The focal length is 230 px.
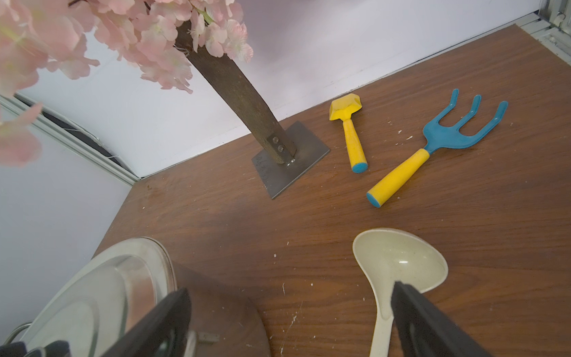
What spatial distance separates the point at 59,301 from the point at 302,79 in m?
0.512

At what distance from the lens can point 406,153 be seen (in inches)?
13.82

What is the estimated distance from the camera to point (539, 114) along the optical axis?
0.953 feet

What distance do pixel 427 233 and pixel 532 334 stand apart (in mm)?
107

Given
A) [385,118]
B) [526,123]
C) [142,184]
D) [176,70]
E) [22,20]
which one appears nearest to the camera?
[22,20]

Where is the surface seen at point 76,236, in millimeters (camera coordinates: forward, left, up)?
(716, 670, -172)

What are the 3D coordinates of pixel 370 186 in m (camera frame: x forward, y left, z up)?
(0.351, -0.129, -0.011)

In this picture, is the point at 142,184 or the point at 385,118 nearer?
the point at 385,118

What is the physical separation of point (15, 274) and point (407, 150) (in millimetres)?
964

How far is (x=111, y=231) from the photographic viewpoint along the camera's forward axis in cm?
73.7

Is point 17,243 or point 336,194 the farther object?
point 17,243

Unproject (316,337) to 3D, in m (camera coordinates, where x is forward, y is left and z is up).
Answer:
(0.282, -0.037, -0.178)

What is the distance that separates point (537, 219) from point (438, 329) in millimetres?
268

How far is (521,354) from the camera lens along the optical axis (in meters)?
0.201

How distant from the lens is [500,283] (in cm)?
22.8

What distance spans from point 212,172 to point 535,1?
2.285 feet

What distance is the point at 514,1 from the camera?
0.377 m

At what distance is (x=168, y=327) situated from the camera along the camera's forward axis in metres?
0.081

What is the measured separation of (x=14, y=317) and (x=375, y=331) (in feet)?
2.814

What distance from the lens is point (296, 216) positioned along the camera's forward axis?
0.391 meters

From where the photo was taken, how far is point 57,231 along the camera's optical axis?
67.7cm

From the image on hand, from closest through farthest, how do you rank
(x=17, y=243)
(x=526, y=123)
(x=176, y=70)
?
(x=176, y=70), (x=526, y=123), (x=17, y=243)

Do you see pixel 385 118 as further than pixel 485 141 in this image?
Yes
